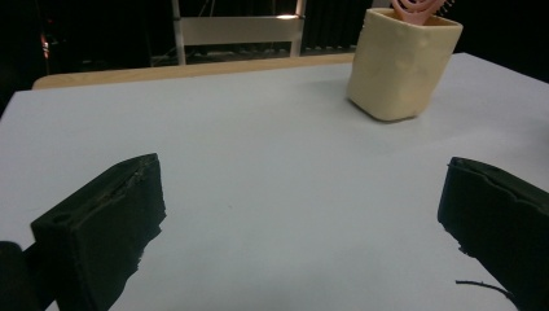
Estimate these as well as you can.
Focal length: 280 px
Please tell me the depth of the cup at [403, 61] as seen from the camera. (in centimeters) 28.7 centimeters
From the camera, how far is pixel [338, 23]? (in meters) 2.355 meters
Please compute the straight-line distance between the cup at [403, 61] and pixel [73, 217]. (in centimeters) 30.9 centimeters
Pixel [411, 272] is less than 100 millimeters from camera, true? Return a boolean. false
